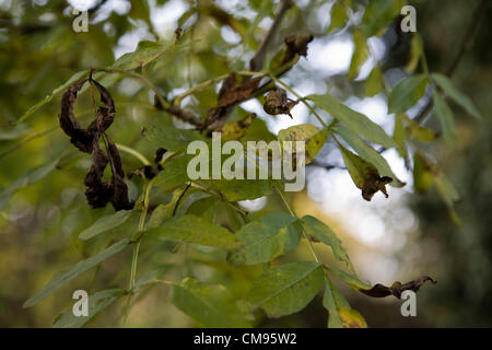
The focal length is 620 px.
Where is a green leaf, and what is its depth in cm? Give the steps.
Location: (75, 271)
Opposite edges: (23, 305), (128, 240)
Apparent size = sqrt((128 - 23)**2 + (305 - 240)**2) = 123 px
True size ~ 8.8 cm
Depth = focal length * true size / apparent size = 620 * 8.8 / 123 = 44.4 cm
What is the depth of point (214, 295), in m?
0.45
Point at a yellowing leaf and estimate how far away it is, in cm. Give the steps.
Location: (196, 232)
Opposite edges: (150, 229), (235, 238)
Apparent size = sqrt((235 - 150)**2 + (238 - 229)**2) = 85 px
True size ~ 6.0 cm
Depth = focal length * true size / apparent size = 620 * 6.0 / 85 = 43.8 cm
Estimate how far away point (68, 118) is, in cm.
43.2
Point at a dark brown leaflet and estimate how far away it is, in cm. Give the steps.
Location: (93, 147)
Opposite edges: (77, 82), (116, 210)
Apparent size = sqrt((116 - 77)**2 + (210 - 82)**2) = 134 px
True size ~ 9.5 cm
Depth = focal length * true size / apparent size = 620 * 9.5 / 134 = 44.0 cm
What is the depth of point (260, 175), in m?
0.47
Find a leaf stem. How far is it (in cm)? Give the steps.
Location: (137, 253)
Opposite edges: (124, 327), (150, 181)
Apparent size = sqrt((150 - 124)**2 + (327 - 181)**2) = 148 px
True size ~ 11.0 cm
Depth = focal length * true size / apparent size = 620 * 11.0 / 148 = 46.1 cm
